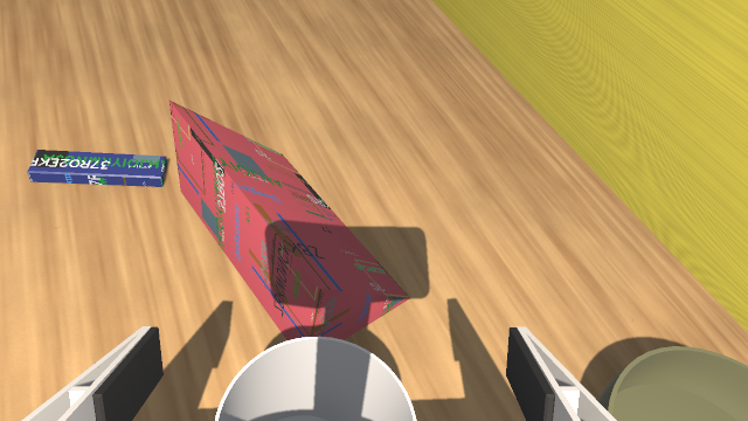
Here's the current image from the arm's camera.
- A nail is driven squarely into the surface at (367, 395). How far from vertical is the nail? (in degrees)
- 89 deg
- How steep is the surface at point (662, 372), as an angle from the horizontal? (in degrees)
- 78 deg
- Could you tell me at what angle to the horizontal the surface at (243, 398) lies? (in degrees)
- 90 deg
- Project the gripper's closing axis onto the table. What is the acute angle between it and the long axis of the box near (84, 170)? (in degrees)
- 7 deg
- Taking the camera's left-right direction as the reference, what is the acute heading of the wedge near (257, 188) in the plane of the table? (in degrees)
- 51 deg
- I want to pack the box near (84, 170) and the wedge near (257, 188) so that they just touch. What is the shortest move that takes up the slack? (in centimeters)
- 1 centimeter
